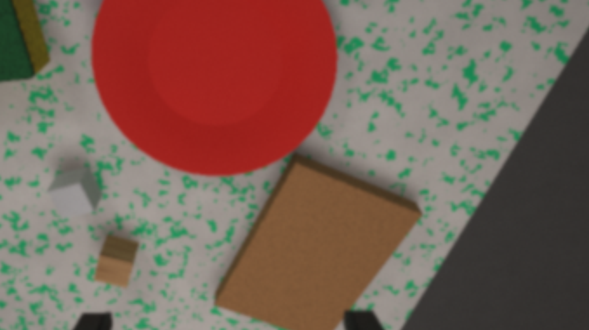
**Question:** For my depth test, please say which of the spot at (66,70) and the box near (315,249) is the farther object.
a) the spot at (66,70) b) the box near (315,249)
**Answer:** b)

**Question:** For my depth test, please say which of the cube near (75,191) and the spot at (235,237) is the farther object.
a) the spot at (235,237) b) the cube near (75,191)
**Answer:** a)

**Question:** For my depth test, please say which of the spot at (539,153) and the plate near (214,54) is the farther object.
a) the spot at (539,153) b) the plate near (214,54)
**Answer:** a)

